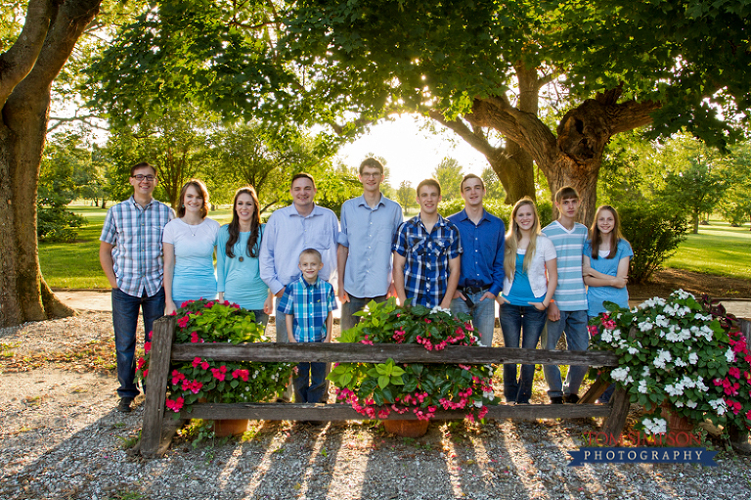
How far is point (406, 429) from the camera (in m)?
3.87
